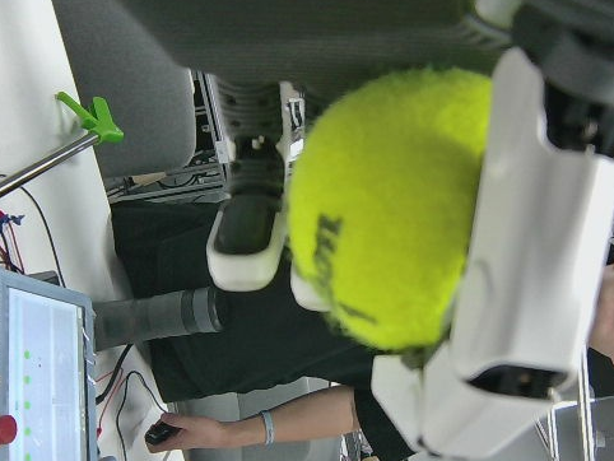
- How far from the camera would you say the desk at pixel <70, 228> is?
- Approximately 38.2 inches.
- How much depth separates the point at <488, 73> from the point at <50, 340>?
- About 26.2 inches further away.
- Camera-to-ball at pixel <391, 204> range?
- I'd say 4.0 inches.
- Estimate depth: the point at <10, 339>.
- About 27.7 inches.
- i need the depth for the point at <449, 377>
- Somewhere near 3.9 inches.
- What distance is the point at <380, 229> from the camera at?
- Depth: 4.1 inches.
